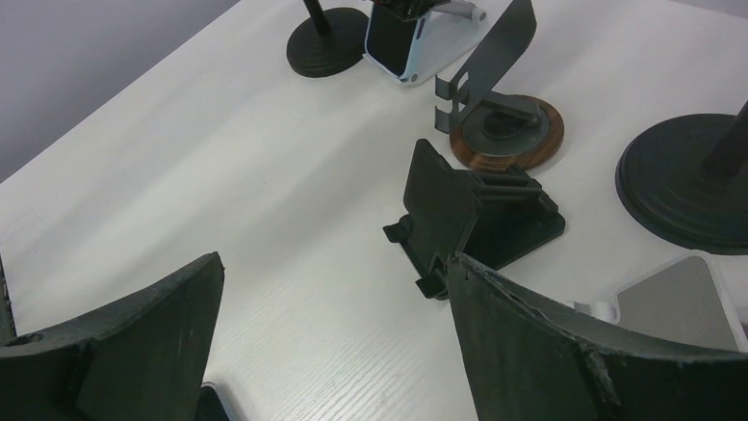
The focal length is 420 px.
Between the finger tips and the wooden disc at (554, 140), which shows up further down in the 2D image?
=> the finger tips
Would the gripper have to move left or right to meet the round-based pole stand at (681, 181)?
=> right
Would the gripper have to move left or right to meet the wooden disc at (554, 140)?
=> right
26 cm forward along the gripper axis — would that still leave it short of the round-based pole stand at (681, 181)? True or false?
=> false
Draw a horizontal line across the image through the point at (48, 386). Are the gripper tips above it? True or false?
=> true
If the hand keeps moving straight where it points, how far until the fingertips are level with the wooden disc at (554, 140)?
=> approx. 0.181 m
